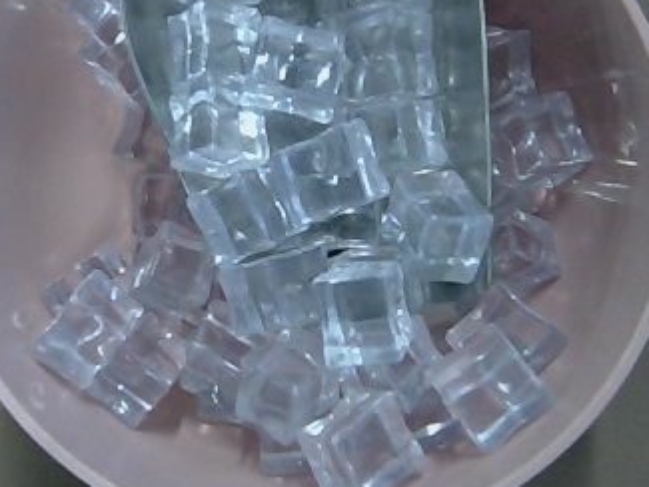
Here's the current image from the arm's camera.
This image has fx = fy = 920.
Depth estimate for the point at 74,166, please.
It's about 30 centimetres away.
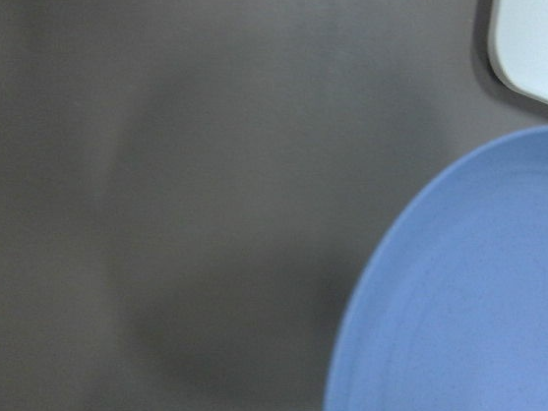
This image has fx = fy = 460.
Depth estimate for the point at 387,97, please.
It's about 29 centimetres away.
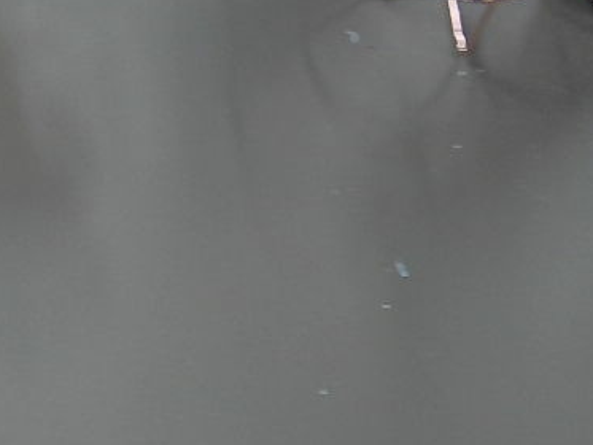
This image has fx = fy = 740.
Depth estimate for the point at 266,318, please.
It's about 36 centimetres away.
